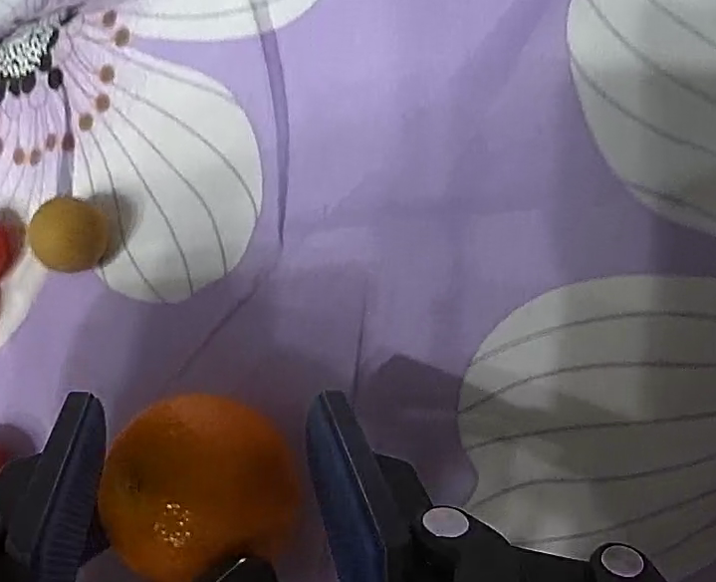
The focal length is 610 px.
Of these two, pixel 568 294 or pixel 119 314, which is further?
pixel 119 314

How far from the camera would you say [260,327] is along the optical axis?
156 mm

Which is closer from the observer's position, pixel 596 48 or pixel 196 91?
pixel 596 48

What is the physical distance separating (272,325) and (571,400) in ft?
0.248

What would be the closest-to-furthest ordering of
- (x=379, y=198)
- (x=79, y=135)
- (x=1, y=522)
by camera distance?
(x=1, y=522), (x=379, y=198), (x=79, y=135)

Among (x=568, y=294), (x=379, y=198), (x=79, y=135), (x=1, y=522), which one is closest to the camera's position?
(x=1, y=522)

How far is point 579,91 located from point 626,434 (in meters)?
0.074

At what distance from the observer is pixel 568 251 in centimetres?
12.7

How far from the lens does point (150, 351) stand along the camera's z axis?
0.535 feet

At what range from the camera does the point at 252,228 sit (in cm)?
16.5

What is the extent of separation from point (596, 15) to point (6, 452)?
0.205m

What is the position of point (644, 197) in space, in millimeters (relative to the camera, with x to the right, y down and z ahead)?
(61, -18, 118)

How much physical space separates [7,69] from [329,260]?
0.443 ft

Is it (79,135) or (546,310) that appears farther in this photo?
(79,135)

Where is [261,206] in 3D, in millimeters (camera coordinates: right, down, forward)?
(-26, -23, 166)

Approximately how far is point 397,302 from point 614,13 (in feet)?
0.282

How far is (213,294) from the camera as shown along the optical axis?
16.2 cm

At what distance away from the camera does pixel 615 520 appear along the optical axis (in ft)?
0.358

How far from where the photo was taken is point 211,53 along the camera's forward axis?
16.5 cm

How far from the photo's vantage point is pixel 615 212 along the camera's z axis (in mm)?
122

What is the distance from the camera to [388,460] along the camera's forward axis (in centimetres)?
9.7

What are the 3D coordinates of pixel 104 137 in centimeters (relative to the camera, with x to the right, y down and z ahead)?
(-8.1, -5.0, 18.2)

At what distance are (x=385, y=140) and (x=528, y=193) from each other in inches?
1.62
